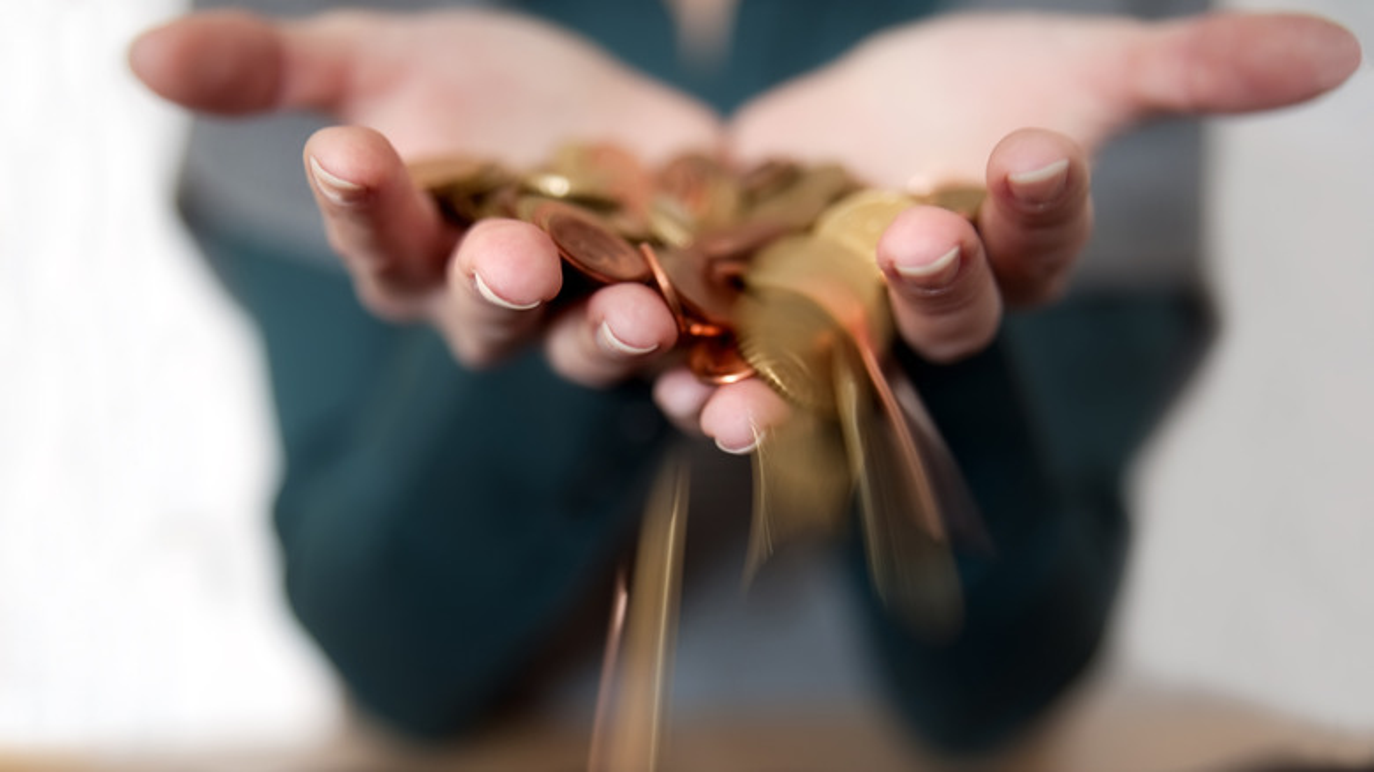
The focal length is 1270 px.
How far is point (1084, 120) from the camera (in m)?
0.26
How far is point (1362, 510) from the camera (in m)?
0.33
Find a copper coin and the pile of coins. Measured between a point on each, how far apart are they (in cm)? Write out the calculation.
Copper coin: pixel (590, 244), depth ≈ 20.4 cm
Pile of coins: pixel (670, 230), depth ≈ 23.4 cm
Gap across the image ≈ 1.4 cm
Depth gap = 23.4 - 20.4 = 3.0 cm
Total distance = sqrt(gap across the image^2 + depth gap^2) = sqrt(1.4^2 + 3.0^2) = 3.3 cm
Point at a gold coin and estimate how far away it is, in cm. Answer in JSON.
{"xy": [827, 282], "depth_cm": 20.9}
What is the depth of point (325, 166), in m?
0.19
